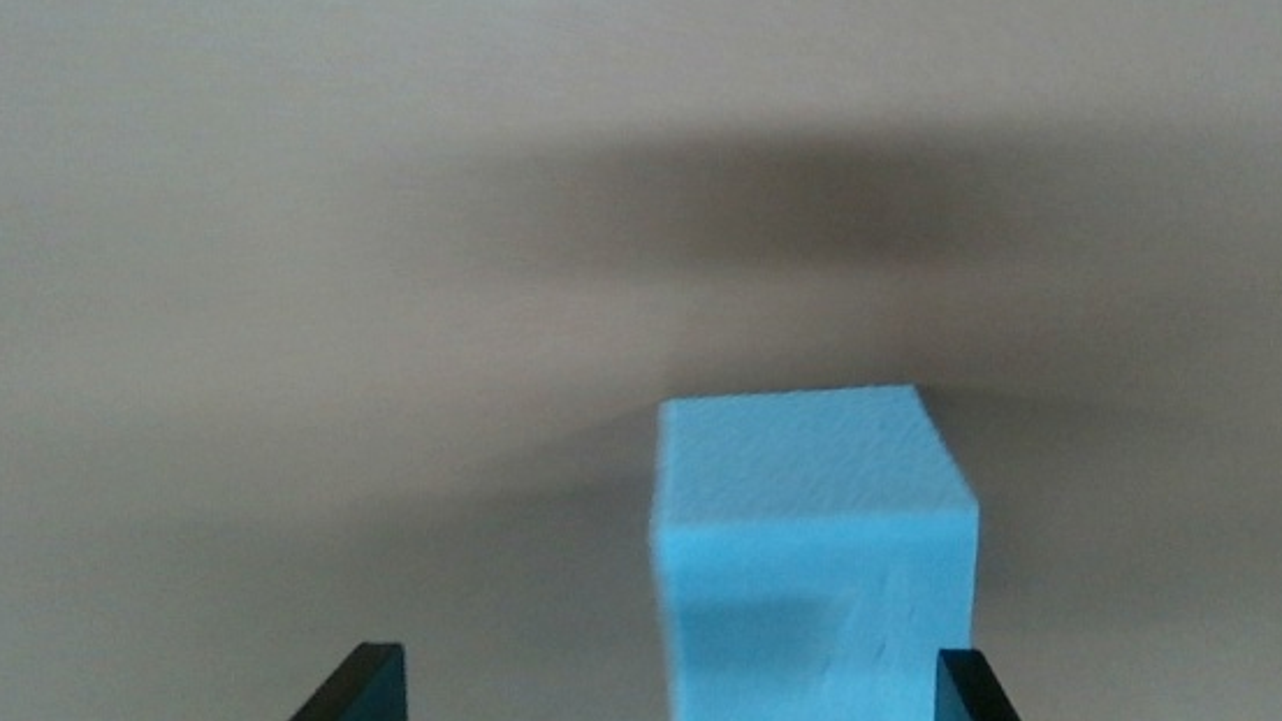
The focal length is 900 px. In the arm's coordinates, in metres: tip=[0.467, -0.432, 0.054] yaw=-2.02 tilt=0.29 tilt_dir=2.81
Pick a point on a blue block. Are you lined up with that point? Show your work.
Blue block: at (812, 569)
Going straight down, the gripper lands at: (674, 665)
Gap right in the picture ≈ 0.024 m
Gap up in the picture ≈ 0.023 m
Picture right, in the arm's axes = (cos(yaw), sin(yaw)) = (cos(-2.02), sin(-2.02)) = (-0.434, -0.901)
Picture up, in the arm's axes = (-sin(yaw), cos(yaw)) = (0.901, -0.434)
Move = gap right × picture right + gap up × picture up = 0.024 × (-0.434, -0.901) + 0.023 × (0.901, -0.434) = (0.010, -0.032) m
Goal = tip + move = (0.467, -0.432) + (0.010, -0.032) = (0.477, -0.464) m
Length of the move = √(0.010² + (-0.032)²) = 0.034 m
Lined up (within 0.02 m)? 0.034 ≥ 0.02, so no
